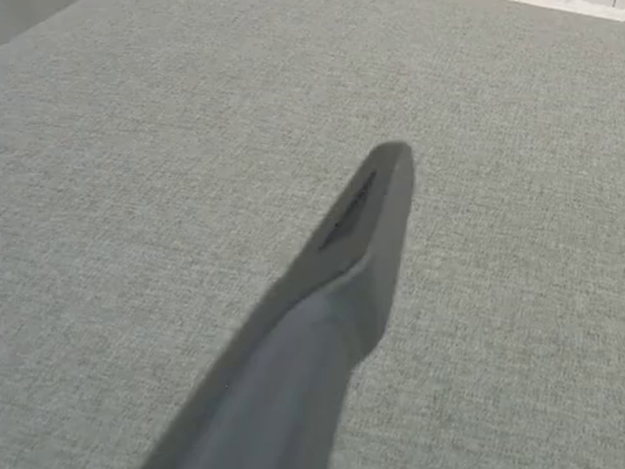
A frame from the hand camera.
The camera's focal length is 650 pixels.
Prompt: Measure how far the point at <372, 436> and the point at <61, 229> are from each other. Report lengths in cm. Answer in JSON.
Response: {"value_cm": 14}

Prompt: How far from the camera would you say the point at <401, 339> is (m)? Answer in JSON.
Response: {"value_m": 0.21}

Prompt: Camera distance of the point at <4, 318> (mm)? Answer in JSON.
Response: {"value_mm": 242}

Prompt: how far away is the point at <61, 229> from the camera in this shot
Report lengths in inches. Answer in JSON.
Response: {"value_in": 10}

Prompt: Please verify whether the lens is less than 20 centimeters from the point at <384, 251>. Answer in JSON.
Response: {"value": true}

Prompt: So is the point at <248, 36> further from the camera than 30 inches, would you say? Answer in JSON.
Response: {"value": false}

